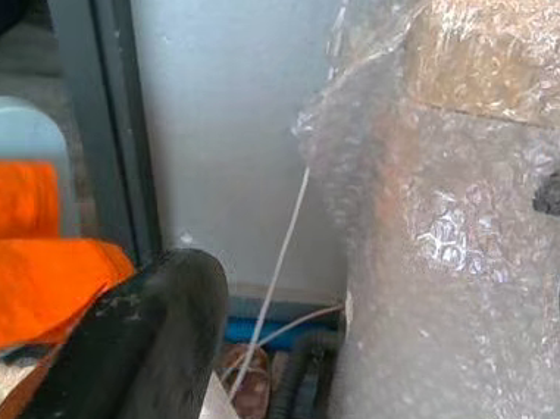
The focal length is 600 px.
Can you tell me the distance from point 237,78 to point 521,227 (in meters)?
0.649

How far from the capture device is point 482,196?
22.3 cm

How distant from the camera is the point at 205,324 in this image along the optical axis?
0.095 metres

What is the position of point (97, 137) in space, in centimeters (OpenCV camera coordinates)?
(-24.4, -9.6, 86.2)

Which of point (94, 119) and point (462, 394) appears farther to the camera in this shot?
point (94, 119)

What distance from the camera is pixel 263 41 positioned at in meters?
0.793

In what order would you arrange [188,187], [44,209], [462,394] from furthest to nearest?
[188,187]
[44,209]
[462,394]

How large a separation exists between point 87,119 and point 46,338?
1.825 ft

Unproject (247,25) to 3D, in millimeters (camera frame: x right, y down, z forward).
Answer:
(-38, -231, 784)

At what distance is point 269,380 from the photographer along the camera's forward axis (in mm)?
926

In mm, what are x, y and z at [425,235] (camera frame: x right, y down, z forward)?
(61, 11, 243)

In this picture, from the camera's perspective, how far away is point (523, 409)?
10.35 inches

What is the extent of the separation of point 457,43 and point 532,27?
25 millimetres

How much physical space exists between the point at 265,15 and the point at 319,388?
1.736 ft

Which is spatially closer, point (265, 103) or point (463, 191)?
point (463, 191)

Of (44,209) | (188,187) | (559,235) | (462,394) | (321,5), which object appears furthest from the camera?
(188,187)

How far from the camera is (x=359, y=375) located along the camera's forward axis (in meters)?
0.317

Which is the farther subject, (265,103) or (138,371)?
(265,103)

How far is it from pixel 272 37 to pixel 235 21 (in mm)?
49

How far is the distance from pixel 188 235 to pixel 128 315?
3.016ft

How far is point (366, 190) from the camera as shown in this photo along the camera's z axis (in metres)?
0.262

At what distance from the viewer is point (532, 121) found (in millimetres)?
206

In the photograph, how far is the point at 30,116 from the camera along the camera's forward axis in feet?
1.497
